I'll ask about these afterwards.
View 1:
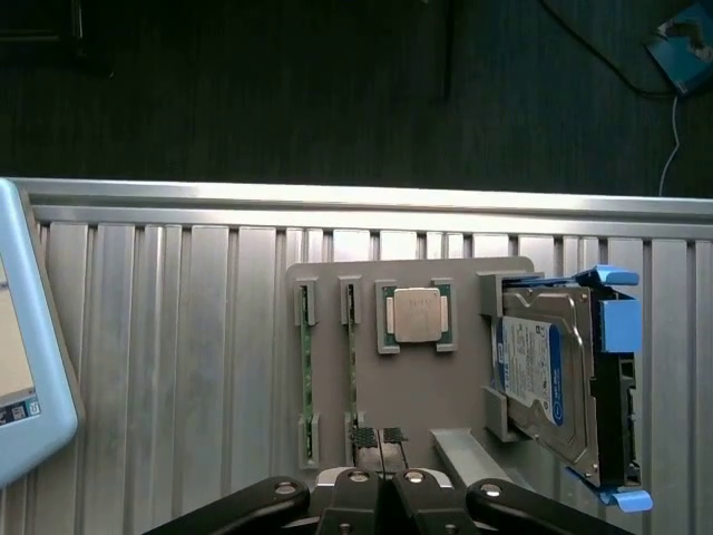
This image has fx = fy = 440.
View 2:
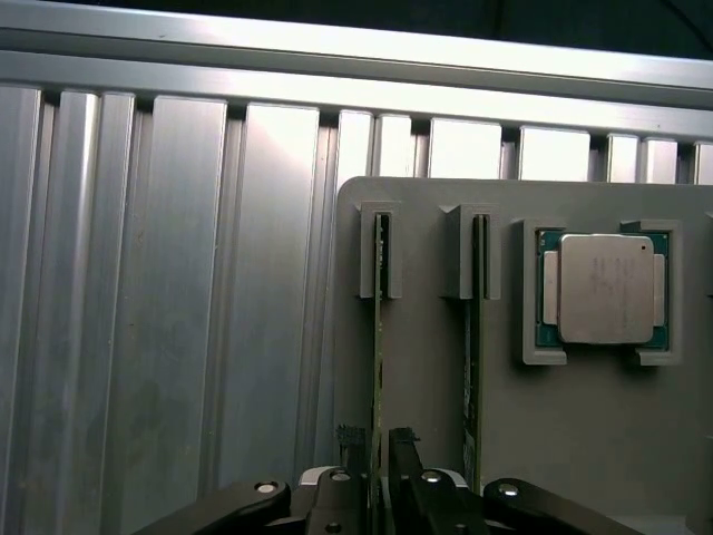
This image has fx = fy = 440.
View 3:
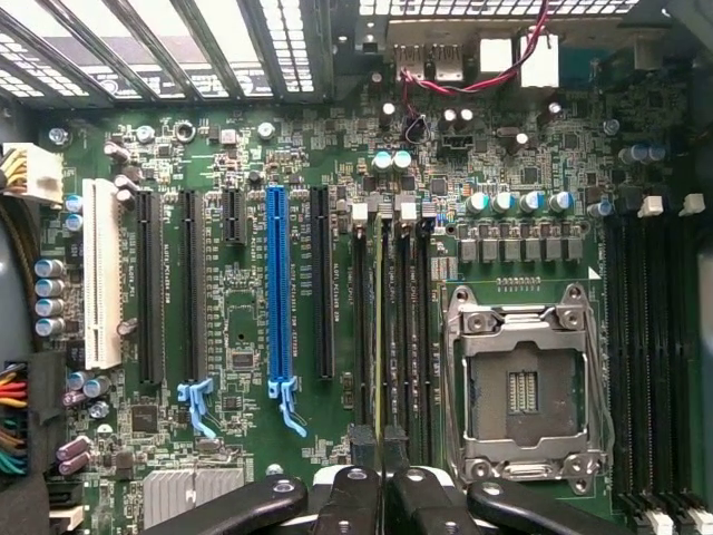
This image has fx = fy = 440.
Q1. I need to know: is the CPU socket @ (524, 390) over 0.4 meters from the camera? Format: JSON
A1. {"result": false}

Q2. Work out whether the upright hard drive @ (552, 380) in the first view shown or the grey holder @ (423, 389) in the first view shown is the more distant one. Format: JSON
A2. {"result": "grey holder"}

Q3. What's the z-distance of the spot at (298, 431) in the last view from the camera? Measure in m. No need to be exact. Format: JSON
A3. {"result_m": 0.20}

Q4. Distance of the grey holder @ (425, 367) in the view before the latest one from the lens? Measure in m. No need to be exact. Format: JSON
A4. {"result_m": 0.18}

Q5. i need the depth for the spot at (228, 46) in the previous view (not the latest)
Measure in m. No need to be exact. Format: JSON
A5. {"result_m": 0.19}

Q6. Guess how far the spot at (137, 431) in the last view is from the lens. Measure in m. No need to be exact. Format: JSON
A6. {"result_m": 0.21}

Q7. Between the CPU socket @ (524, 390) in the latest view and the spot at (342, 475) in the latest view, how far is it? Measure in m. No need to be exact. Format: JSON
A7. {"result_m": 0.14}

